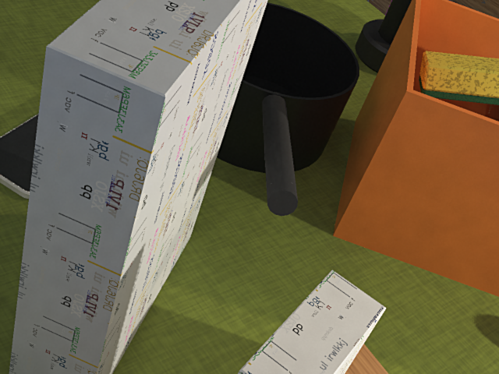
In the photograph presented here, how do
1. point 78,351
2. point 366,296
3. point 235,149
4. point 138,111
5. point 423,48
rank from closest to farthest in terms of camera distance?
point 138,111, point 366,296, point 78,351, point 235,149, point 423,48

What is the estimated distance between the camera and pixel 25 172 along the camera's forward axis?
0.638m

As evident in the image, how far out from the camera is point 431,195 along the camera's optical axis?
2.121 feet

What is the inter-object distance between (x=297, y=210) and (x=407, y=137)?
0.467 ft

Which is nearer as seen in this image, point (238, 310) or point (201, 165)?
point (201, 165)

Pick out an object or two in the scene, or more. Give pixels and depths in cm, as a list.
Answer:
- pot [293,70]: 83.7 cm

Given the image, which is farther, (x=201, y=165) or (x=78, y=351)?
(x=201, y=165)

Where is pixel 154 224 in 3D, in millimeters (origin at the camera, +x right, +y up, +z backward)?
(-55, -22, -433)

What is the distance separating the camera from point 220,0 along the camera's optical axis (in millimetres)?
394

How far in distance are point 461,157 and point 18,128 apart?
15.36 inches

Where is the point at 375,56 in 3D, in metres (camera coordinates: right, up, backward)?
(0.157, 0.163, -0.933)

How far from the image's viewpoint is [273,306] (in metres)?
0.616

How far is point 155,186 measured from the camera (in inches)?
15.14

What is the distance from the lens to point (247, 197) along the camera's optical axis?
27.77 inches

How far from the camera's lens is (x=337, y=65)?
78.9 centimetres

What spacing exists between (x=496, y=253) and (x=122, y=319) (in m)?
0.363

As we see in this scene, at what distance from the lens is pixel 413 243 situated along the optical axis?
68.3 cm

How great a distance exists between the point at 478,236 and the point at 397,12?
360mm
